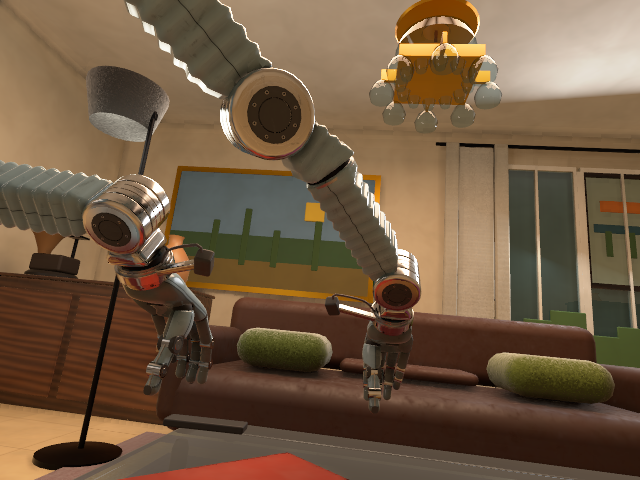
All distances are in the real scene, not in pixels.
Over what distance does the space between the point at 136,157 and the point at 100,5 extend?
194.1cm

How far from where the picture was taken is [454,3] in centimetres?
203.6

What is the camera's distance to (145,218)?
0.406 meters

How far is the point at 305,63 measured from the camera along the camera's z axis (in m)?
3.536

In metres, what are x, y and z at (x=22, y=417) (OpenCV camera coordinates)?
(-1.793, 1.070, 2.374)

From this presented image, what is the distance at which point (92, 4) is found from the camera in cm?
310.3

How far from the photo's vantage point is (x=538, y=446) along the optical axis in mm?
1478

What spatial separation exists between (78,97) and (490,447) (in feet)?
15.151

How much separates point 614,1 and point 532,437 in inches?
112.24

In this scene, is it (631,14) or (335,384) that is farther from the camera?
(631,14)

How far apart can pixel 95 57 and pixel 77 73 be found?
426mm

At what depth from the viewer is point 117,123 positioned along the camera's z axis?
7.161 feet

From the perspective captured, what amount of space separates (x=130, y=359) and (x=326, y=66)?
2.855m

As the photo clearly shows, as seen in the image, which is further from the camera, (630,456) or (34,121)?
(34,121)

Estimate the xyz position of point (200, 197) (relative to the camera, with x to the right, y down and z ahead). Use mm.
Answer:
(-1369, -487, 4512)

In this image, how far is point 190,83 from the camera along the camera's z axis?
4003mm

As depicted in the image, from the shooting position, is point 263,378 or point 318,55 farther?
point 318,55

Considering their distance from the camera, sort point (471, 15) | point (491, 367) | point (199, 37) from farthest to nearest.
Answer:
point (471, 15) > point (491, 367) > point (199, 37)

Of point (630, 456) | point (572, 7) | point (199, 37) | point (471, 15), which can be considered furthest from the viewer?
point (572, 7)

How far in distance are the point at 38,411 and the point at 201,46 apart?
3.047 meters

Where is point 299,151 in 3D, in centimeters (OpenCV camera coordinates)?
(-2.3, -10.0, 44.3)

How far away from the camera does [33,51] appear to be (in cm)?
348.6

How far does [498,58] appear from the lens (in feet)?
10.641
